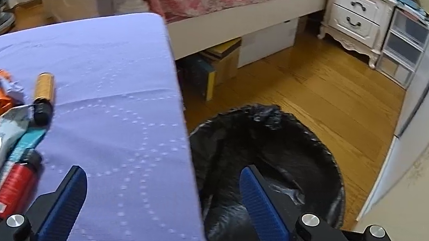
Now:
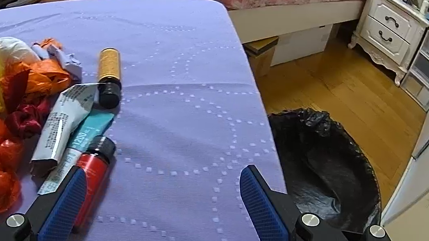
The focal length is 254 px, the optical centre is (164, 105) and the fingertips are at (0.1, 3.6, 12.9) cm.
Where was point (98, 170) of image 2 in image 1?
[25, 176]
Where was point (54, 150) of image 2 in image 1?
out of view
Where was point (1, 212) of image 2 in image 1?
out of view
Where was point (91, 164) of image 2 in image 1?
[20, 172]
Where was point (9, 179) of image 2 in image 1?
out of view
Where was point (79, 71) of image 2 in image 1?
[21, 96]
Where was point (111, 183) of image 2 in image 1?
[38, 187]
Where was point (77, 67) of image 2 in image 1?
[19, 92]
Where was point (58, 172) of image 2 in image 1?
out of view
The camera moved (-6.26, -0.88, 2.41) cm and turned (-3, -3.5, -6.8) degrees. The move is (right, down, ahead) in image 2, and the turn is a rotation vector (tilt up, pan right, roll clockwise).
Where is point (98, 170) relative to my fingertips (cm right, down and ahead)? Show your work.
In image 1: (25, 176)
Lens distortion: too large to triangulate
Estimated depth ≈ 16.1 cm
Right of the camera ≈ -4.4 cm
Down from the camera ≈ 4.3 cm
Offset = (right, down, depth) - fingertips = (-4.4, 4.3, 16.1) - (0.1, 3.6, 12.9) = (-4.5, 0.7, 3.2) cm
Between the fingers? no
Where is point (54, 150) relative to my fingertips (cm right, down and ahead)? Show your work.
In image 1: out of view, so can't triangulate
Estimated depth ≈ 16.0 cm
Right of the camera ≈ -7.5 cm
Down from the camera ≈ 3.1 cm
Offset = (right, down, depth) - fingertips = (-7.5, 3.1, 16.0) - (0.1, 3.6, 12.9) = (-7.6, -0.5, 3.1) cm
Between the fingers? no
